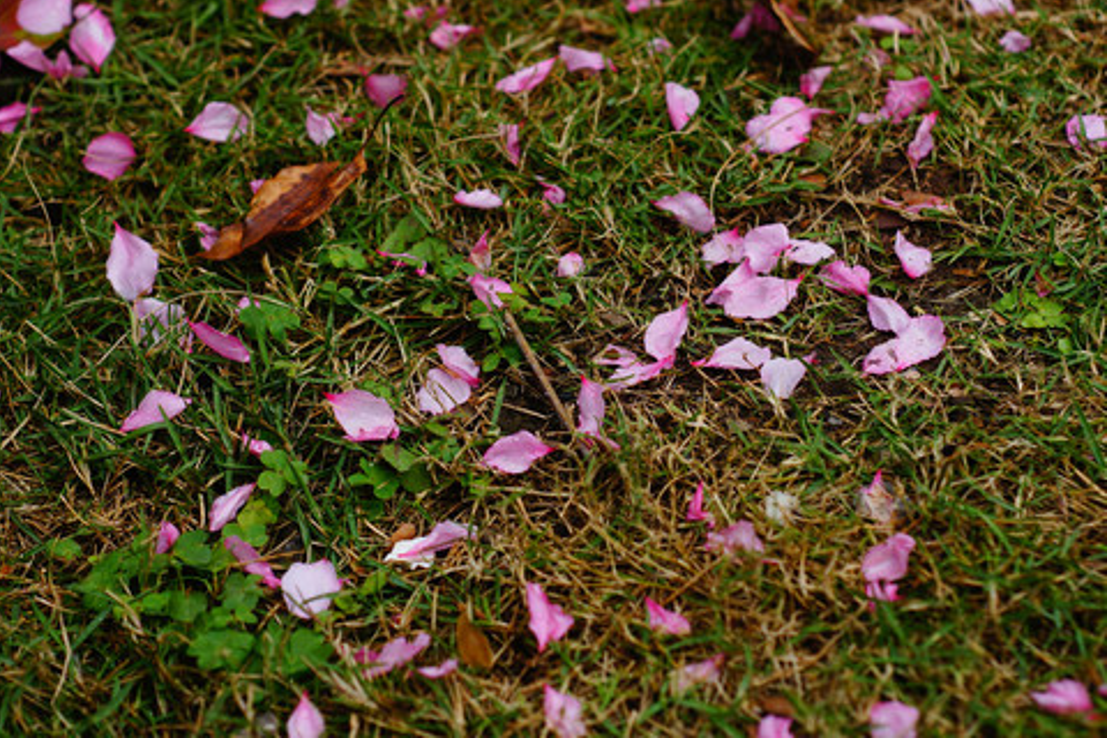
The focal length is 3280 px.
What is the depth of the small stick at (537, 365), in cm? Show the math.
Opposite edges: (503, 312), (575, 432)
Physical span ~ 5.8 cm
Span in pixels = sqrt((575 - 503)**2 + (432 - 312)**2) = 140 px
Depth = focal length * physical span / span in pixels = 3280 * 5.8 / 140 = 135.9 cm
